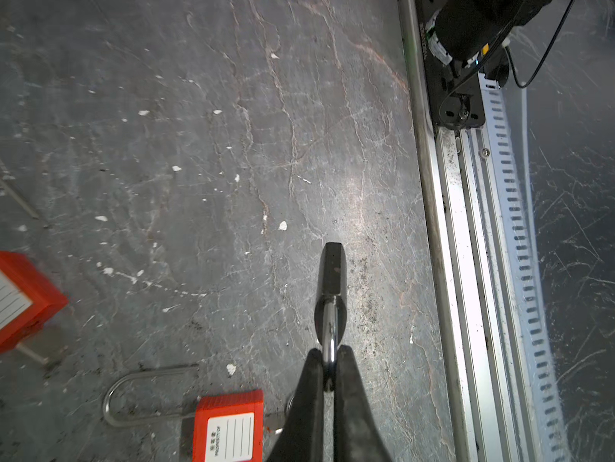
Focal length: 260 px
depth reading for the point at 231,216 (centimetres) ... 23
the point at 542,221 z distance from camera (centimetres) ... 29
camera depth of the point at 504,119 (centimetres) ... 30
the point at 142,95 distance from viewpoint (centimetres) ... 22
